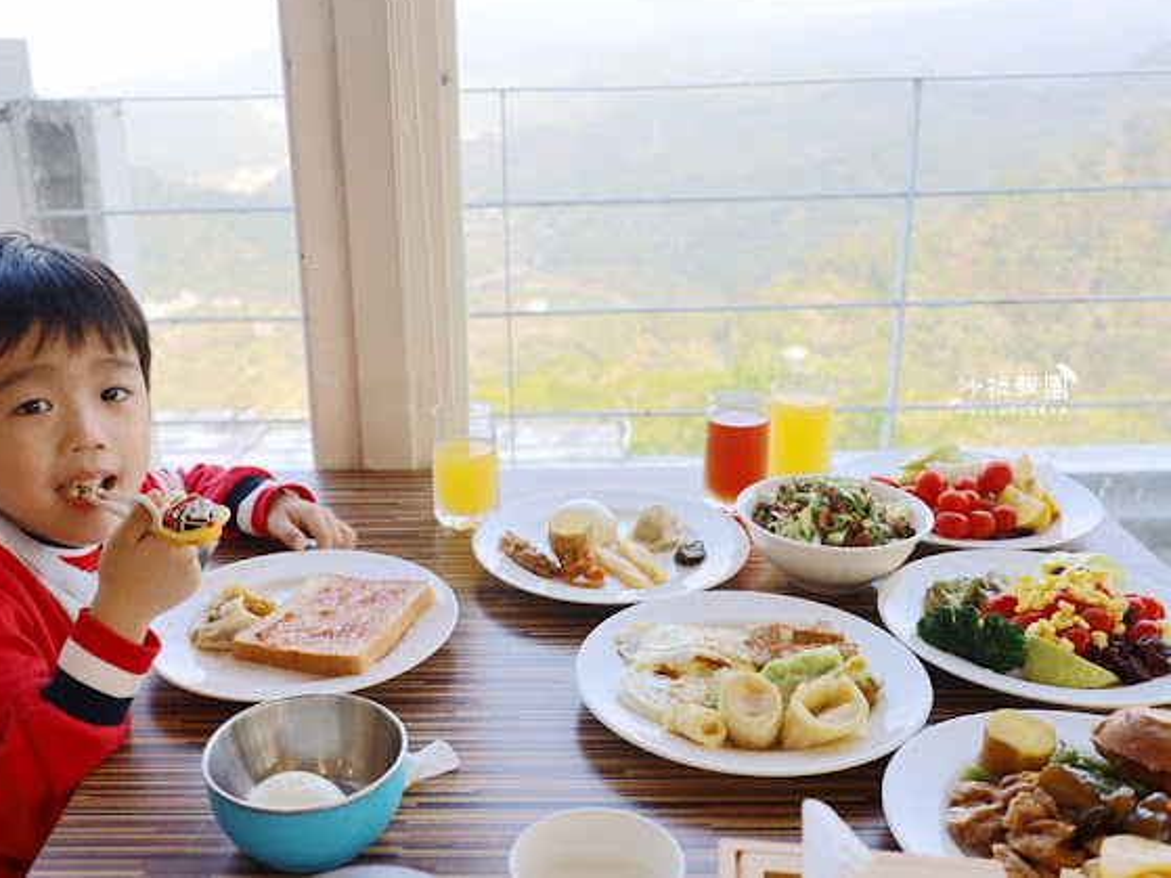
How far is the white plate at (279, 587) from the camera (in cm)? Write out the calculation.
Endpoints: (158, 637), (458, 603)
True size ≈ 33.9 cm
Size in pixels = √((458 − 158)² + (637 − 603)²) = 302 px
Focal length ≈ 1040 px
Depth = focal length × true size ÷ size in pixels = 1040 × 33.9 ÷ 302 = 116.7 cm
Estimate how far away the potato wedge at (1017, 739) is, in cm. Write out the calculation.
Endpoints: (982, 743), (1057, 743)
True size ≈ 6.2 cm
Size in pixels = 1057 − 982 = 75 px
Depth = focal length × true size ÷ size in pixels = 1040 × 6.2 ÷ 75 = 86.0 cm
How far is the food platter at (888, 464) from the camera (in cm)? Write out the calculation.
Endpoints: (835, 472), (1078, 481)
True size ≈ 33.8 cm
Size in pixels = √((1078 − 835)² + (481 − 472)²) = 243 px
Depth = focal length × true size ÷ size in pixels = 1040 × 33.8 ÷ 243 = 144.7 cm
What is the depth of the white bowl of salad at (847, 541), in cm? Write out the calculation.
Endpoints: (737, 516), (934, 517)
True size ≈ 23.9 cm
Size in pixels = √((934 − 737)² + (517 − 516)²) = 197 px
Depth = focal length × true size ÷ size in pixels = 1040 × 23.9 ÷ 197 = 126.2 cm
